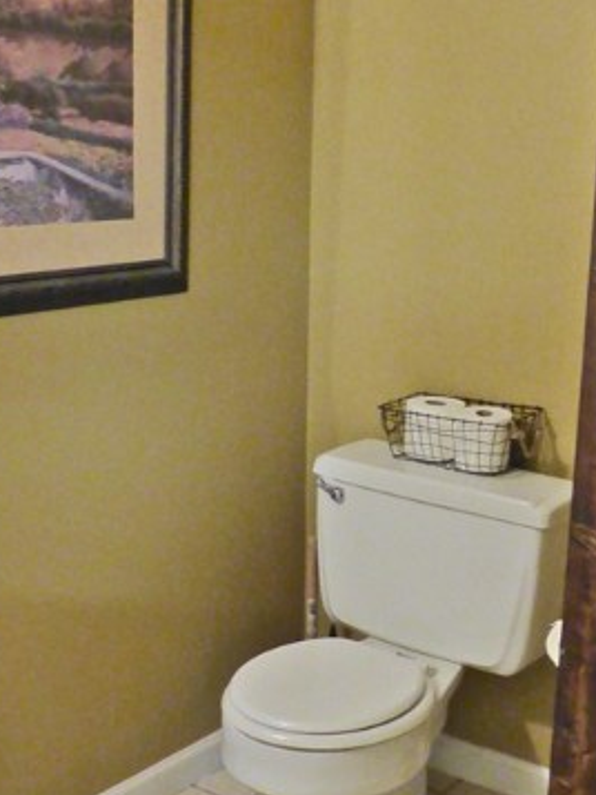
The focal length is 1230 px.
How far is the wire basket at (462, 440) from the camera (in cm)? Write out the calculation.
Opposite edges: (380, 423), (541, 444)
Real span ≈ 33.2 cm
Span in pixels = sqrt((541 - 380)^2 + (444 - 423)^2) = 162 px
Depth = focal length * real span / span in pixels = 1230 * 33.2 / 162 = 252.1 cm
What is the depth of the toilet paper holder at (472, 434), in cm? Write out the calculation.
Opposite edges: (380, 423), (541, 444)
Real span ≈ 33.2 cm
Span in pixels = sqrt((541 - 380)^2 + (444 - 423)^2) = 162 px
Depth = focal length * real span / span in pixels = 1230 * 33.2 / 162 = 252.1 cm
